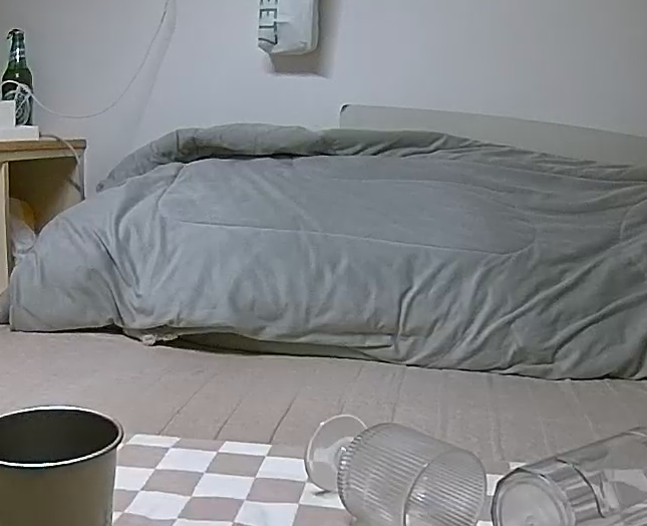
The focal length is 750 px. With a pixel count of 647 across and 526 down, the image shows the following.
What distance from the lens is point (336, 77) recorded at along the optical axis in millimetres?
1542

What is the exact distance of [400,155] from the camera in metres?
1.467

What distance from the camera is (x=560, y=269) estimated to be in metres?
1.203

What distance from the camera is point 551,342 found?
3.756ft

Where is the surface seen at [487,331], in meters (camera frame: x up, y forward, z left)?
(-0.104, 1.154, -0.257)

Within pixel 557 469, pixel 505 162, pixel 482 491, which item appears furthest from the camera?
pixel 505 162

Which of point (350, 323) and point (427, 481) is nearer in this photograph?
point (427, 481)

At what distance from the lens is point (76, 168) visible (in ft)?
5.279

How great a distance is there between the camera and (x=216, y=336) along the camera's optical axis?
119.0 centimetres

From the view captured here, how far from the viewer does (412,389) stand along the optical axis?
1046 mm

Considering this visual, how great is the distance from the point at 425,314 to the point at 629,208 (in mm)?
475

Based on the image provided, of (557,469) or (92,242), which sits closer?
(557,469)

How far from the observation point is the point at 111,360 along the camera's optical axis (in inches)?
42.41

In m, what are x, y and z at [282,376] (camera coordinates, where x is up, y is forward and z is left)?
(-0.165, 1.081, 0.060)

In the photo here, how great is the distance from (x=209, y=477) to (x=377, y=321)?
2.108 ft

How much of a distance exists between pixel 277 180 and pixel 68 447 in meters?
0.984

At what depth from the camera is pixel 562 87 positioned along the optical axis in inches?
58.82

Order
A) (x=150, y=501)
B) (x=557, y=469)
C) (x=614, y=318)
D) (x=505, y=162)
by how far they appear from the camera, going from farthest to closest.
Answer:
(x=505, y=162) > (x=614, y=318) > (x=150, y=501) > (x=557, y=469)

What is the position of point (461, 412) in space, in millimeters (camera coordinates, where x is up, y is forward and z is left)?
(-193, 961, -183)

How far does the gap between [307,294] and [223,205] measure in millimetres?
233

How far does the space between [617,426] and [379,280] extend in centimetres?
43.9

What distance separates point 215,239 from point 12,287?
0.351 metres

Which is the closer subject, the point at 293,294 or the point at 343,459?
the point at 343,459
